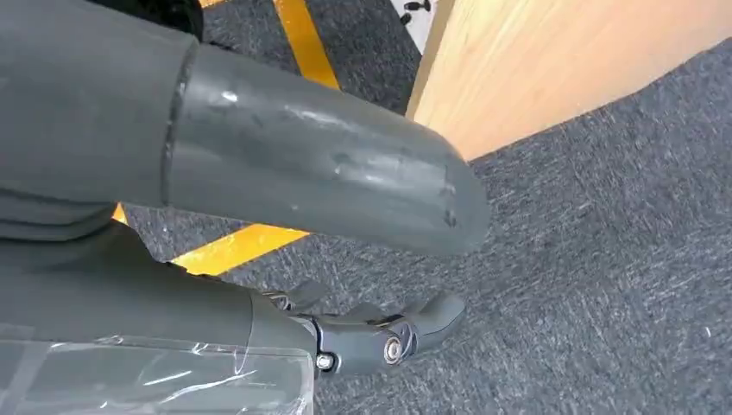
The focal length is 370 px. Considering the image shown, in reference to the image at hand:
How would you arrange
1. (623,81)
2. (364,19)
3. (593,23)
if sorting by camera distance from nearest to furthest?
(593,23) → (623,81) → (364,19)

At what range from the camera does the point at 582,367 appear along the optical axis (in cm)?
65.4

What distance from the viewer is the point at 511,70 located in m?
0.318

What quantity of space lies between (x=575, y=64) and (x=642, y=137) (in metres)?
0.460

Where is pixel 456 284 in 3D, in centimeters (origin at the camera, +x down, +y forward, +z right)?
(13.1, 67.0, 16.0)

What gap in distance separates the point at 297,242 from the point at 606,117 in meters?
0.635

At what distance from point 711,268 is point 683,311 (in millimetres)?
99

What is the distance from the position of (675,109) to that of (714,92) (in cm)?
8.9

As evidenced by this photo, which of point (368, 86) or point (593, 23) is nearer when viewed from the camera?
point (593, 23)

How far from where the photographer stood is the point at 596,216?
2.264 feet

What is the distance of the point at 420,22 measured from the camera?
26.15 inches

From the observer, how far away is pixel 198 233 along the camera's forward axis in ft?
2.189

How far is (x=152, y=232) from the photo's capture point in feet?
2.166

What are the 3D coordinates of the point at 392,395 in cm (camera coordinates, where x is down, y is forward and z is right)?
(32.0, 64.4, 4.4)

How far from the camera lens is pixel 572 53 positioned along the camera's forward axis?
0.340 m

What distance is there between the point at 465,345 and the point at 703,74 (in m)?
0.712

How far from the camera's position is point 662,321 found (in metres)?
0.666

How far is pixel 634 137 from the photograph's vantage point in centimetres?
71.2

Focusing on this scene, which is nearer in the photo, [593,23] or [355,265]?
[593,23]

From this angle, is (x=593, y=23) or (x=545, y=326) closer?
(x=593, y=23)

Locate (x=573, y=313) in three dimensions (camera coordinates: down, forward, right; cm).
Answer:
(18.4, 66.7, 37.2)

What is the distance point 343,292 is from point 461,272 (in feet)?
0.705

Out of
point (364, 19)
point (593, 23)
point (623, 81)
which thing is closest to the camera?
point (593, 23)
